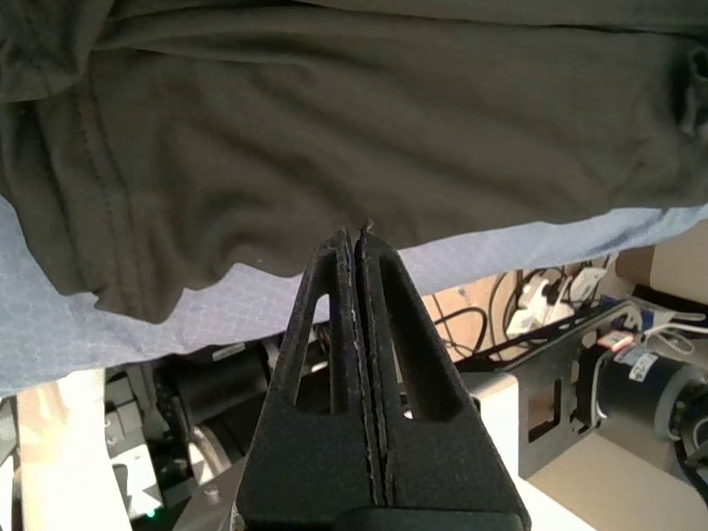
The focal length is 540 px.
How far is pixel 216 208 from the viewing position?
188mm

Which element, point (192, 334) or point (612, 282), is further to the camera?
point (612, 282)

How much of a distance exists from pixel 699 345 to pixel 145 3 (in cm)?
148.9

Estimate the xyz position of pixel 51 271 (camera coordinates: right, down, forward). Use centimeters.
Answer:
(-9.7, 0.2, 16.3)

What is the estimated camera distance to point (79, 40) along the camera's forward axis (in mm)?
134

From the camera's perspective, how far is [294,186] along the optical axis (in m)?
0.209

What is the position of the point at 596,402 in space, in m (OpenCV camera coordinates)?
(0.250, 0.143, 0.576)

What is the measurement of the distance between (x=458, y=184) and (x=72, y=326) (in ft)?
0.613

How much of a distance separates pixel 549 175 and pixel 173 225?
216 mm

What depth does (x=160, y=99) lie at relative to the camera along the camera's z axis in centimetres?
16.9

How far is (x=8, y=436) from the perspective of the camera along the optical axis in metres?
0.507

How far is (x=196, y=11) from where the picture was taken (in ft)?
0.528

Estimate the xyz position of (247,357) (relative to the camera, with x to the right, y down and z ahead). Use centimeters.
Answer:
(-13.5, 11.6, 66.5)

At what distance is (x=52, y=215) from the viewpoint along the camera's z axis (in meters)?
0.156

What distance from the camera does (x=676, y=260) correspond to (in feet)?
4.444

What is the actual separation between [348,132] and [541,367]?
39.7 centimetres

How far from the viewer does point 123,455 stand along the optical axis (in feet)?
1.936

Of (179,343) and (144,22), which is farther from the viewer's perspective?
(179,343)

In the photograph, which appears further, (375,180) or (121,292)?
(375,180)

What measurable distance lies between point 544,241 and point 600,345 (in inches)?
9.73

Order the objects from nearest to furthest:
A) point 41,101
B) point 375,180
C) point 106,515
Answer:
point 41,101 < point 375,180 < point 106,515

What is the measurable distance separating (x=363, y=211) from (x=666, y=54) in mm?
207

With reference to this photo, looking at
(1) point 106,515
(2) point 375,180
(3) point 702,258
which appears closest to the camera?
(2) point 375,180
